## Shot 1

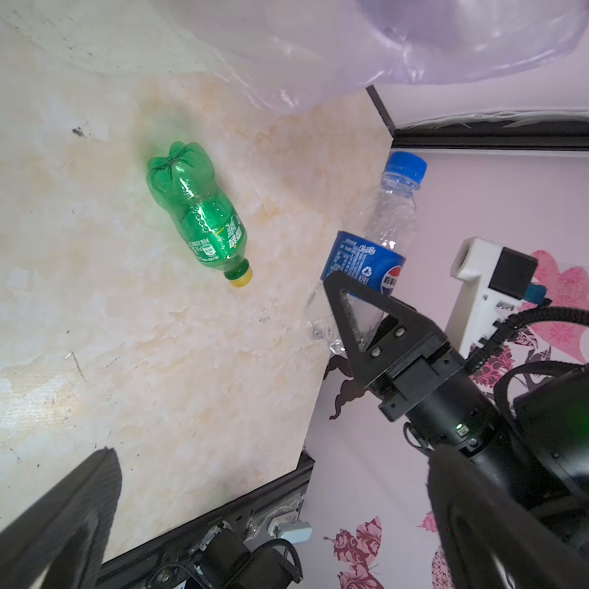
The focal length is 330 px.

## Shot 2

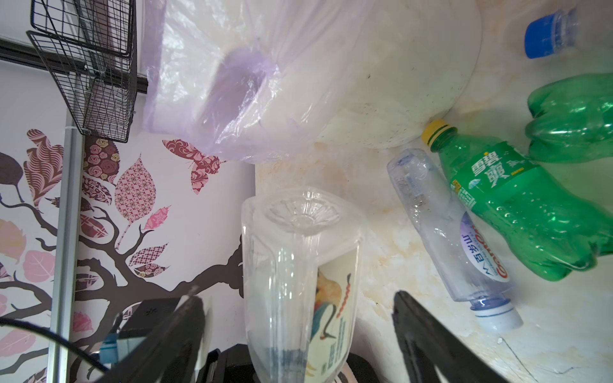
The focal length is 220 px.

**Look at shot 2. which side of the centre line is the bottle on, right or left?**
Right.

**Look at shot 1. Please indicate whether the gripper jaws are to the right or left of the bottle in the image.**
Right.

